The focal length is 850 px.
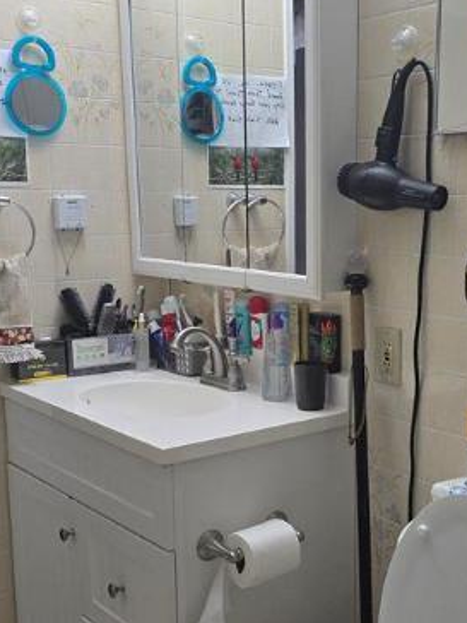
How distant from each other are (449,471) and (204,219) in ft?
2.90

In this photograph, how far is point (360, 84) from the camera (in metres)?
1.73

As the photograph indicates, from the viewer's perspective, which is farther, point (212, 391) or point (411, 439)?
point (212, 391)

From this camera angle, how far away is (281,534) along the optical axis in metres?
1.56

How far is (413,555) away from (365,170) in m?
0.73

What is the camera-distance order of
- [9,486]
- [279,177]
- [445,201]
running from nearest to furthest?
1. [445,201]
2. [279,177]
3. [9,486]

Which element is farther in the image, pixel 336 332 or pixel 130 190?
pixel 130 190

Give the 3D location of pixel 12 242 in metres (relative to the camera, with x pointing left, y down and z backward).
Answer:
(0.53, -0.17, -2.16)

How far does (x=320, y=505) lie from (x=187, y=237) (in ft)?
2.56

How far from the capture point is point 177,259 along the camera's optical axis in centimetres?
221

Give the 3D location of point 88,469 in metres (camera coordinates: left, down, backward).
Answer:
(0.30, 0.34, -1.81)

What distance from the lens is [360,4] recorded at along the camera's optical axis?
1713 mm

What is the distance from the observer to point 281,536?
1555 mm

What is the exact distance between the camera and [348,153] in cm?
174

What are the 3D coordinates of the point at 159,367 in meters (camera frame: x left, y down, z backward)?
(0.19, 0.15, -2.28)

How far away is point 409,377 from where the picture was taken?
1.67 meters

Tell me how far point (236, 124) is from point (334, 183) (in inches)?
13.8

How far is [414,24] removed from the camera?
1.59 meters

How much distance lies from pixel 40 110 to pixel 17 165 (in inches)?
5.7

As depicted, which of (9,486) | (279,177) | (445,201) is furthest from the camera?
(9,486)

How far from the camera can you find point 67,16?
2.20 m

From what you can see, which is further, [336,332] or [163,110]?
[163,110]

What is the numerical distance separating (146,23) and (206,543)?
4.34 feet
